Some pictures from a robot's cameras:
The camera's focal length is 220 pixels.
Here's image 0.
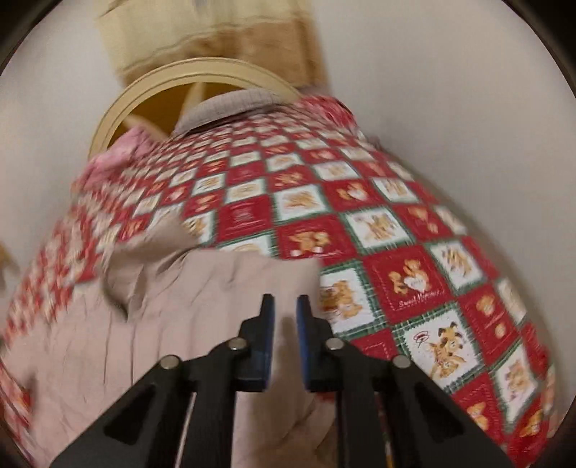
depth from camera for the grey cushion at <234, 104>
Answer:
Its depth is about 0.959 meters.
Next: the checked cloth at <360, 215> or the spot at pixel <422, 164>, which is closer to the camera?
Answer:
The checked cloth at <360, 215> is in front.
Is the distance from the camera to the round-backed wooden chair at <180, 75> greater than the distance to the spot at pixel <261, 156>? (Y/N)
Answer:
Y.
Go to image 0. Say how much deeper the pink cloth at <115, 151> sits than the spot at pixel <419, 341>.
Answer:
By about 0.787 meters.
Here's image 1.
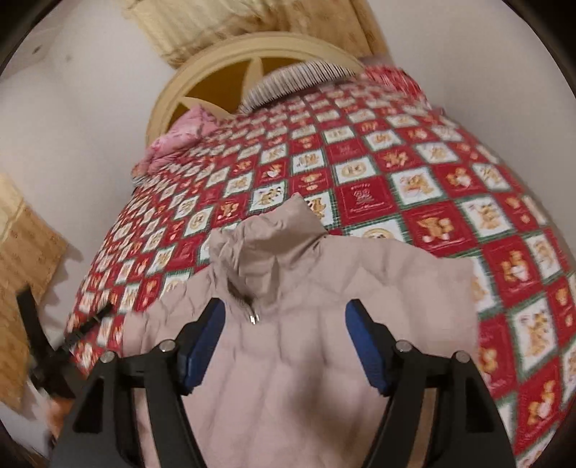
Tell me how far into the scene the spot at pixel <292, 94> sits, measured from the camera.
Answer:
Roughly 0.955 meters.
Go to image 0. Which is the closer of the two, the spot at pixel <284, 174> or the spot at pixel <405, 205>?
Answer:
I'd say the spot at pixel <405, 205>.
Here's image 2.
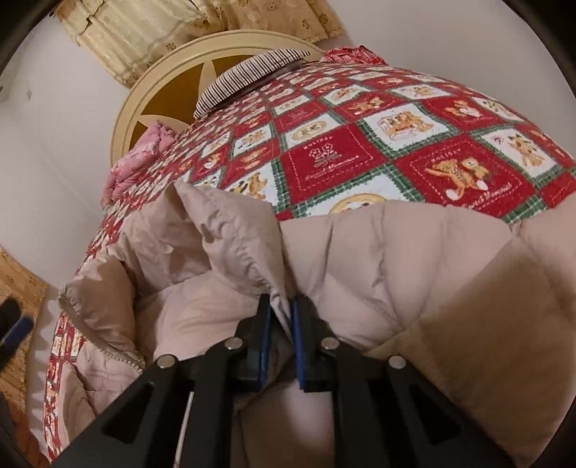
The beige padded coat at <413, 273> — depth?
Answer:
Looks like 0.078 meters.
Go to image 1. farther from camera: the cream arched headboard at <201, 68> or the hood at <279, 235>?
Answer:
Looks like the cream arched headboard.
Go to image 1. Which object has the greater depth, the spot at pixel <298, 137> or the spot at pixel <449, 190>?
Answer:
The spot at pixel <298, 137>, it's more distant.
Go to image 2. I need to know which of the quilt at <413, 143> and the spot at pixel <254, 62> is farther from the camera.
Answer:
The spot at pixel <254, 62> is further.
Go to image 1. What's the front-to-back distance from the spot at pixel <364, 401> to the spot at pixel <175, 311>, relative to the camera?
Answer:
My estimate is 0.160 meters.
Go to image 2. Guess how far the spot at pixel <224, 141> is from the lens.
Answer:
It's about 0.419 meters away.
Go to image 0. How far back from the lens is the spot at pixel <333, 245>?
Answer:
Roughly 0.283 meters from the viewpoint.
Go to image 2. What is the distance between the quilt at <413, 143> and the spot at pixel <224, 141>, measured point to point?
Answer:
Somewhere around 0.377 meters.
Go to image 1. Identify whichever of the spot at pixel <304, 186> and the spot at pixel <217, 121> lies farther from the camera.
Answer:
The spot at pixel <217, 121> is further away.
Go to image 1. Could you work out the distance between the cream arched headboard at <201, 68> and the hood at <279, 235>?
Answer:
It comes to 1.523 meters.
